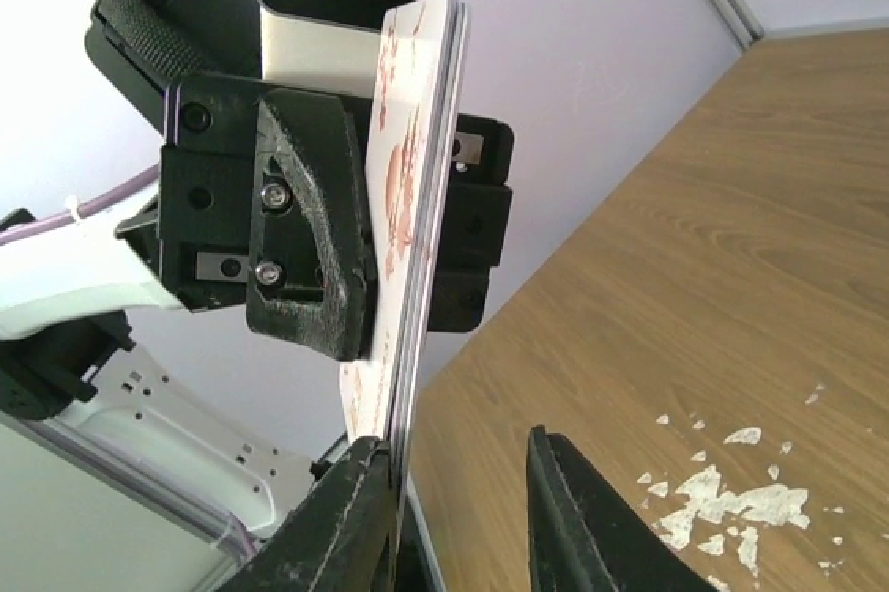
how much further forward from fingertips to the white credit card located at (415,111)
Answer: 19 mm
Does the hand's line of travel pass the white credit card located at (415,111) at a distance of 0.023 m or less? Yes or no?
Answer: no
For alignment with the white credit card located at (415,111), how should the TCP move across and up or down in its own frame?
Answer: left by 7 mm and up by 51 mm
